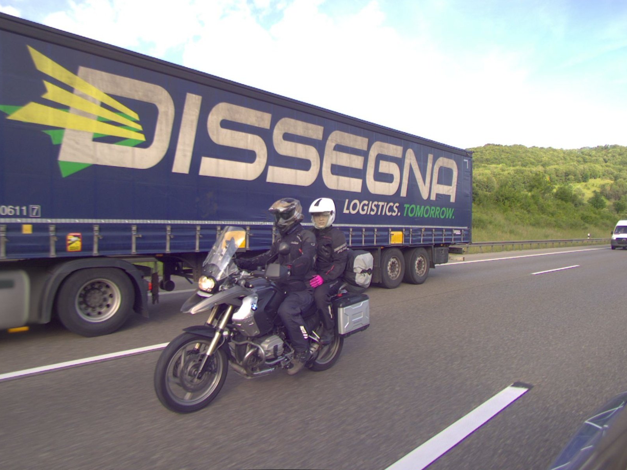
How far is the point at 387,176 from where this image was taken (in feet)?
32.4

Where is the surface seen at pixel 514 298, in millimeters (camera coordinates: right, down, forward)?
(4506, 1369, 9145)

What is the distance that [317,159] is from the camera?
8.13 meters

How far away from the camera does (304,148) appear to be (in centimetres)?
791

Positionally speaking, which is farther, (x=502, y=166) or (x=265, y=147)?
(x=502, y=166)

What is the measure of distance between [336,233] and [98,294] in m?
3.73

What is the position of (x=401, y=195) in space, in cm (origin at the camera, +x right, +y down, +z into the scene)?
(228, -100, 1032)

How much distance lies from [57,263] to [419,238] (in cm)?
859

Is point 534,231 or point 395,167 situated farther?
point 534,231

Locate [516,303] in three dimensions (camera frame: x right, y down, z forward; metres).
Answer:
(4.17, 1.36, 8.38)

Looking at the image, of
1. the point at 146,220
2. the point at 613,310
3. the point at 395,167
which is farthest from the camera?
the point at 395,167

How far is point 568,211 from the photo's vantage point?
79.7 metres

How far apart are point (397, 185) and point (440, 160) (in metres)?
2.32

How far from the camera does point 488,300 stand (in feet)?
28.2

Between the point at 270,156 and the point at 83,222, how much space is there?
344 centimetres

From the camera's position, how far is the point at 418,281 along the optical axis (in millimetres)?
11305

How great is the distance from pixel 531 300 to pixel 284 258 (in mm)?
6891

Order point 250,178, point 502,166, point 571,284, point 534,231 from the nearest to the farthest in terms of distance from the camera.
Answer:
point 250,178 < point 571,284 < point 502,166 < point 534,231

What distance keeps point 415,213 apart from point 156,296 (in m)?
6.97

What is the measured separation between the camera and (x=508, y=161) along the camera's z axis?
15.0 metres

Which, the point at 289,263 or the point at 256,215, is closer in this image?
the point at 289,263

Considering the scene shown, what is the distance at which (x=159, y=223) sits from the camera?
5.75m

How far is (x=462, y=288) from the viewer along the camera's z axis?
10394mm
